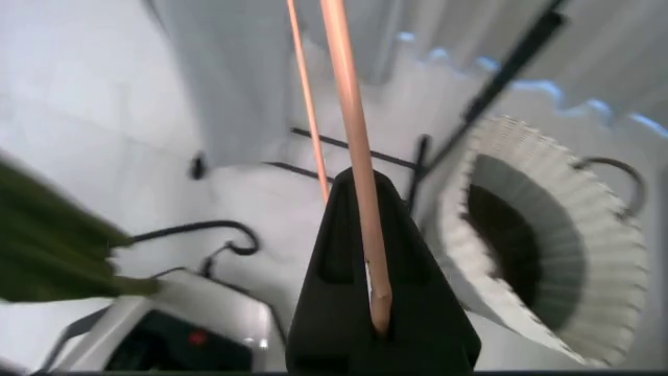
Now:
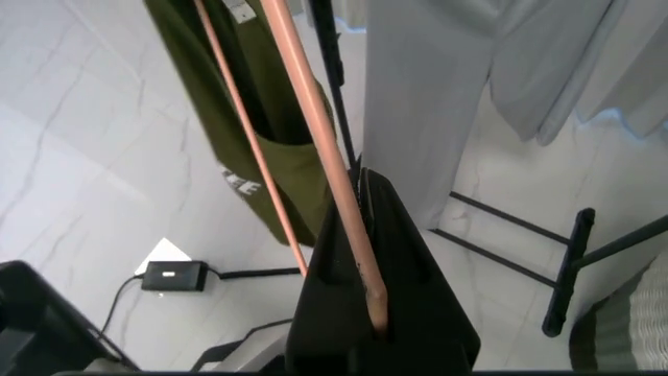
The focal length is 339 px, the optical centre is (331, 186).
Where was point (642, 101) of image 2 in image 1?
[457, 40]
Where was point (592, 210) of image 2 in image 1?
[427, 136]
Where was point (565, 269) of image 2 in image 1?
[412, 189]
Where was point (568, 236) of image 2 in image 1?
[409, 160]
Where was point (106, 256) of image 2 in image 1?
out of view
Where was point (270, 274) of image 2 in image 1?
[140, 239]
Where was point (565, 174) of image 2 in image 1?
[406, 108]
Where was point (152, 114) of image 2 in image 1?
out of view
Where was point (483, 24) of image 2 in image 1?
out of view
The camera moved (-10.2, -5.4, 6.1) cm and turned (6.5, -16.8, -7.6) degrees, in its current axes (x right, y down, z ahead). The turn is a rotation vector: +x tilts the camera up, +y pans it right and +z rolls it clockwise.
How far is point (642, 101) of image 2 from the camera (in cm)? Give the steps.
Same point in image 1: (457, 40)
Lens distortion: too large to triangulate
Depth ≈ 105.5 cm
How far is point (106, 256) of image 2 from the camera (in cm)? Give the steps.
Same point in image 1: out of view, so can't triangulate
Depth ≈ 123.3 cm
